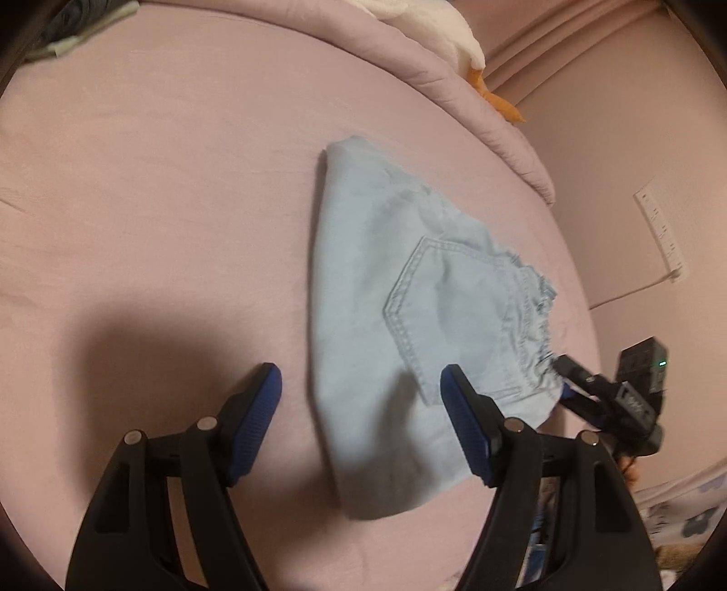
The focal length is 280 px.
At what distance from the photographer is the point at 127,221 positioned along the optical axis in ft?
0.290

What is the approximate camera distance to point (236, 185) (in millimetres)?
129

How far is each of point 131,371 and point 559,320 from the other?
485 millimetres

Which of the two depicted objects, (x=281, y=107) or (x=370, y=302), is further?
(x=281, y=107)

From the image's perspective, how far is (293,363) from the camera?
11.5 centimetres

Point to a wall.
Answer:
(635, 136)

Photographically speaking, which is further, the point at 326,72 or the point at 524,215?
the point at 524,215

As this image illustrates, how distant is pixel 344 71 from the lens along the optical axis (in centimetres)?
27.2

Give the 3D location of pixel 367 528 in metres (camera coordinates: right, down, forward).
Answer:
(0.003, 0.109, 0.101)

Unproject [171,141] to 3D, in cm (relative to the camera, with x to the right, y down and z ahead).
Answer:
(-10.7, -9.0, 11.3)

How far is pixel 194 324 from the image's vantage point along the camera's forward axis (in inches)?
3.77

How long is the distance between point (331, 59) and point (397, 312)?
1.169 feet

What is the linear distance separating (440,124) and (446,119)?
0.056 meters

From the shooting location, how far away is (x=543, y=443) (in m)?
0.064

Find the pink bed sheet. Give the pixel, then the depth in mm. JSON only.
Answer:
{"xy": [159, 205], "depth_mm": 100}

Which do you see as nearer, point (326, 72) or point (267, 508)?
point (267, 508)

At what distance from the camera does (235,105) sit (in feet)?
0.490

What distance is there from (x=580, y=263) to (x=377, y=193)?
111.7cm

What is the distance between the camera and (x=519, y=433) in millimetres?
67
